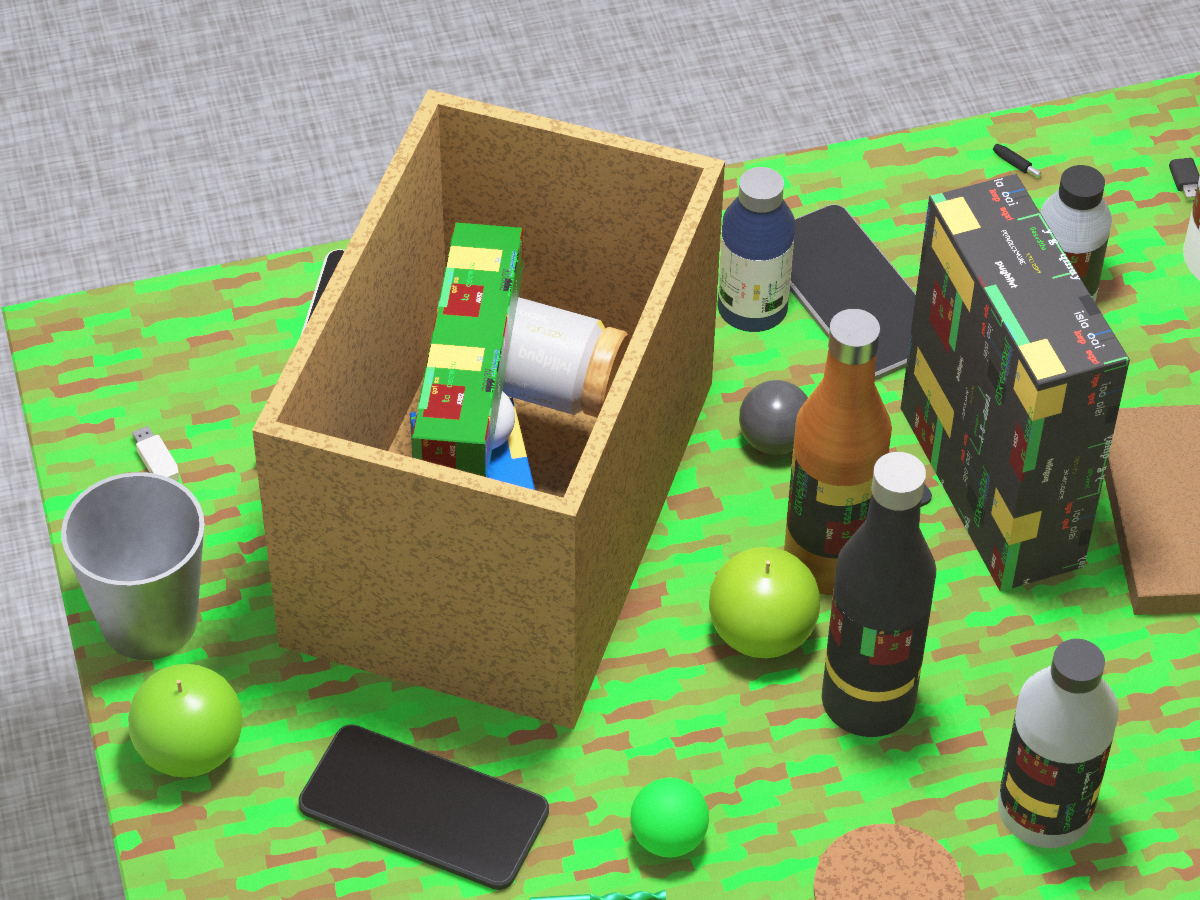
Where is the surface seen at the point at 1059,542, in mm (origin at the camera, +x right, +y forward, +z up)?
(297, 1988, -60)

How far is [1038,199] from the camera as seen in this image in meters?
2.231

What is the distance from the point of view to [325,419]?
75.17 inches

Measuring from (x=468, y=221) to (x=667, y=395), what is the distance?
19.9 cm

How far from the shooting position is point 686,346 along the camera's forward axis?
6.504ft

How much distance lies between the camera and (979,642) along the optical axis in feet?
6.509

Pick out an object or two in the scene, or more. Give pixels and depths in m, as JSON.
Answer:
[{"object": "ball", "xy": [771, 416], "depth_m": 2.043}, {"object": "cup", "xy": [137, 547], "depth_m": 1.980}]

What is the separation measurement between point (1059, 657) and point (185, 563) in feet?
1.759

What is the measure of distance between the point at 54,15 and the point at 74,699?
891 mm

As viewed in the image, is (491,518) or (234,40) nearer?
(491,518)

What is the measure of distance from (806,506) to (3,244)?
4.519ft

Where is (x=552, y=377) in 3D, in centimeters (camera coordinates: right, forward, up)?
(-3.0, 196.6, 4.6)

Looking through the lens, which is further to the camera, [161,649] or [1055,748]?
[161,649]

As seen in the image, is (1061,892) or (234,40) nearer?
(1061,892)

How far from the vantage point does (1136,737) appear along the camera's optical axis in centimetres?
193.9

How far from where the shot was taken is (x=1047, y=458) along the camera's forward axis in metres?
1.909

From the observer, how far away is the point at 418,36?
328.4 centimetres

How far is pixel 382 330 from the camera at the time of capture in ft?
6.510
